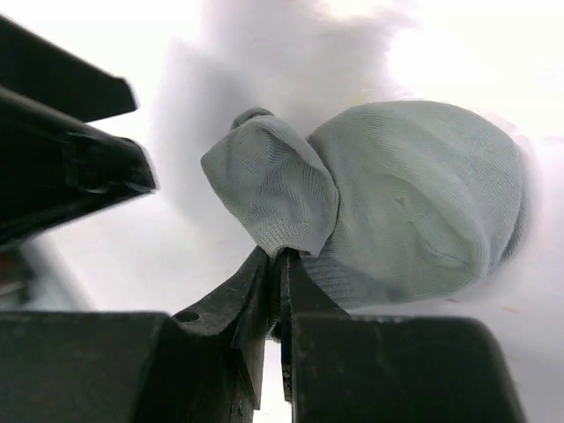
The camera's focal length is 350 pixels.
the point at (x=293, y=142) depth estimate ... 12cm
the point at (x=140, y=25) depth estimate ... 21cm
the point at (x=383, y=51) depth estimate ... 13cm
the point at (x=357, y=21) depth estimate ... 14cm
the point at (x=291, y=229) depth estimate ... 13cm
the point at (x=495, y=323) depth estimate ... 12cm
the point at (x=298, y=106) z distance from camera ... 16cm
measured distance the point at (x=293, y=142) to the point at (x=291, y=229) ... 3cm
